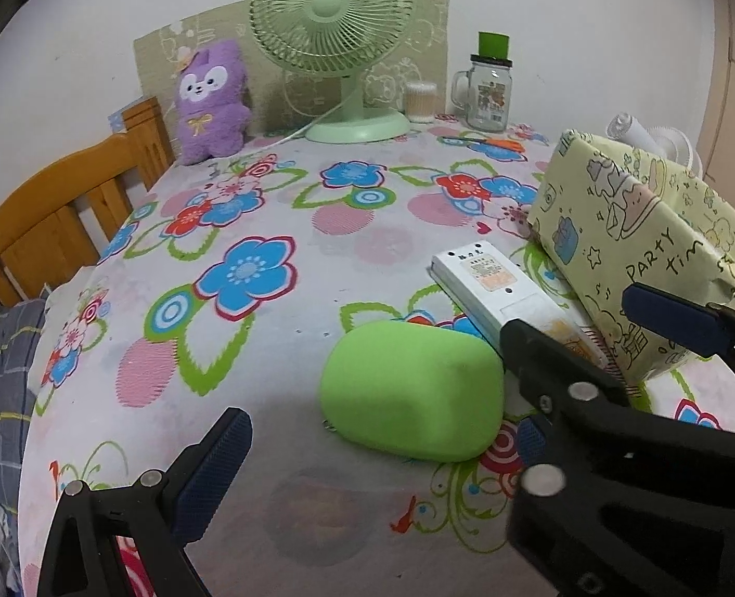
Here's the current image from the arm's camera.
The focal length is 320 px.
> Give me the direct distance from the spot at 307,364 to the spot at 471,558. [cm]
About 12.9 cm.
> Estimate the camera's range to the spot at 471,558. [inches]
About 3.7 in.
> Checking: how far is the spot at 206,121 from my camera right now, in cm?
About 41.0 cm.
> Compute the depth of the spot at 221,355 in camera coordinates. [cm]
About 17.9 cm.
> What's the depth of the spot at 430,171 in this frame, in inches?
About 13.5 in.
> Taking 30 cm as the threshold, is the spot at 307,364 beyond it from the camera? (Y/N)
N.
